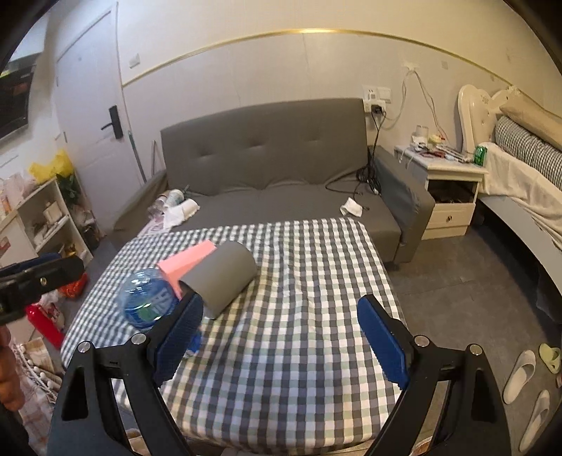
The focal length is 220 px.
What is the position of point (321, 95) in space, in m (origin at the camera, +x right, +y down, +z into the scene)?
(0.219, -0.764, 0.981)

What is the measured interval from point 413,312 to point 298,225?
27.02 inches

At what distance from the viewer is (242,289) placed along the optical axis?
0.298 metres

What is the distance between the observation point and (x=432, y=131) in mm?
1007

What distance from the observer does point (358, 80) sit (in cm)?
90.4

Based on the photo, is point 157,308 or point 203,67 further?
point 203,67

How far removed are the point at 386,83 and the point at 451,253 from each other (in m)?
1.032

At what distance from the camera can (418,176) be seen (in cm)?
90.5

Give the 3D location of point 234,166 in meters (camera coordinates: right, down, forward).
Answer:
(-0.251, -0.376, 1.104)

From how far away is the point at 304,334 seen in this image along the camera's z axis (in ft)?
0.793

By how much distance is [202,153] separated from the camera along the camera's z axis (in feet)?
3.566

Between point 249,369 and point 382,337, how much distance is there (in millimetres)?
191

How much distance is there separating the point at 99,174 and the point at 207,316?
72.10 inches

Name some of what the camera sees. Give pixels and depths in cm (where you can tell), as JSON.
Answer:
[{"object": "grey cup", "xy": [225, 277], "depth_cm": 26.8}, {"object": "bed", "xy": [527, 165]}, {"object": "bottle", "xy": [148, 298], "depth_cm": 18.0}, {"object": "pink cup", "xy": [190, 263]}, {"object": "nightstand", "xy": [453, 186], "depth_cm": 96.2}]

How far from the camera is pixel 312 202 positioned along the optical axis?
931 millimetres

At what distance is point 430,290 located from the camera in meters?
0.796

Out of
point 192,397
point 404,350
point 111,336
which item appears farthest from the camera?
point 111,336

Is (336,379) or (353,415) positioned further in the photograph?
(336,379)
